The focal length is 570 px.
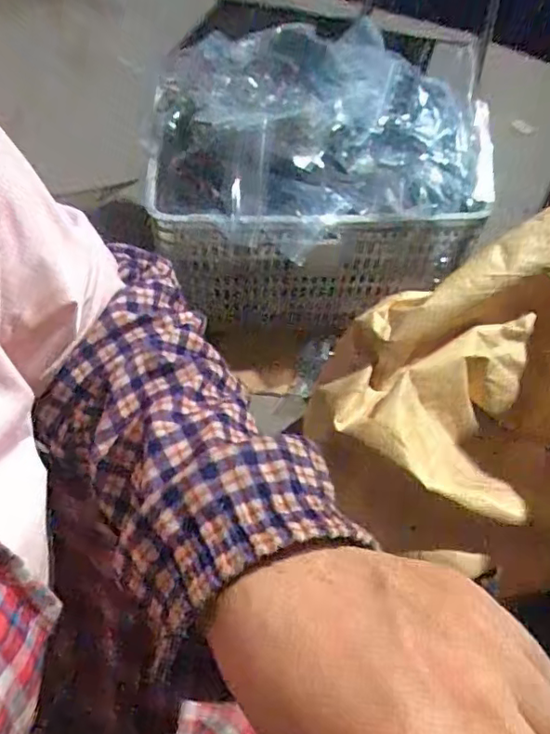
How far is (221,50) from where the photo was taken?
1.101 m

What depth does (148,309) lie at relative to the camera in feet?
0.990

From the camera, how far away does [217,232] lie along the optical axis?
38.94 inches

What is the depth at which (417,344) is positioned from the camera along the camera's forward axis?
0.662 meters

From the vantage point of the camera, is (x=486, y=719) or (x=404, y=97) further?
(x=404, y=97)

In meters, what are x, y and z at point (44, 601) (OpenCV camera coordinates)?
(-0.088, 0.089, 0.219)

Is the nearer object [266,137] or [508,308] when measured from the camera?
[508,308]

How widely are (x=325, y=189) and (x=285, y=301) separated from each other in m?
0.243

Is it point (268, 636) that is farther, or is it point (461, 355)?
point (461, 355)

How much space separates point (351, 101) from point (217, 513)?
87.3 cm

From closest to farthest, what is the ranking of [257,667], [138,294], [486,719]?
1. [486,719]
2. [257,667]
3. [138,294]

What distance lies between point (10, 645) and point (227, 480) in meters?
0.097

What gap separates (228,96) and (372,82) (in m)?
0.246

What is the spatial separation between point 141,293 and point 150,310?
12 millimetres

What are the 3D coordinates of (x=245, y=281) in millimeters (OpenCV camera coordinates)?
(-56, -165, 1106)

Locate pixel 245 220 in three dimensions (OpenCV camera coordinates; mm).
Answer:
(-49, -243, 954)

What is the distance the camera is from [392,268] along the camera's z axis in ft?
3.463

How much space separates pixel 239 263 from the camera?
105.4cm

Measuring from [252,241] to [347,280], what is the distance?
0.726 ft

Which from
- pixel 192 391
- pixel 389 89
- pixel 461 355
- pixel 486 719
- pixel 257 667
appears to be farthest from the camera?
pixel 389 89

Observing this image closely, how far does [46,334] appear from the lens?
0.239 m

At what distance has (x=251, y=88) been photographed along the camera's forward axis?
96.1 centimetres

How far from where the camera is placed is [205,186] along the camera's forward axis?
1.014m
